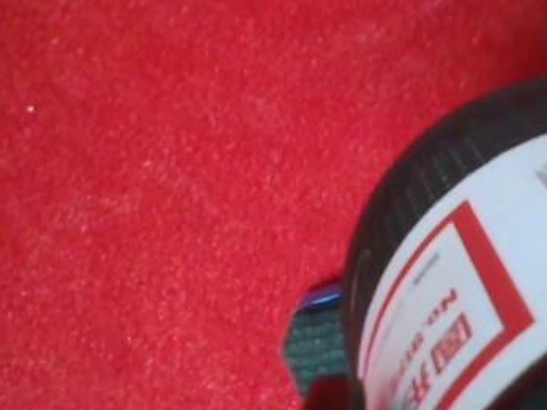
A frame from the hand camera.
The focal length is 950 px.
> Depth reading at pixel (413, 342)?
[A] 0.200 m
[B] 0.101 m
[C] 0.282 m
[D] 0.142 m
B
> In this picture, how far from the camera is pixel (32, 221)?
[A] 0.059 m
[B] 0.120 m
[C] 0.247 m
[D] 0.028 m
C
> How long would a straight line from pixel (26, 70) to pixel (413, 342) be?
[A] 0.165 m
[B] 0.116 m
A
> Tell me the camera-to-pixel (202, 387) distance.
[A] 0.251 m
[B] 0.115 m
A
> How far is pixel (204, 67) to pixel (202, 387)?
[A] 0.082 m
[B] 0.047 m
A
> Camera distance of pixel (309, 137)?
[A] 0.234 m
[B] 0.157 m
A
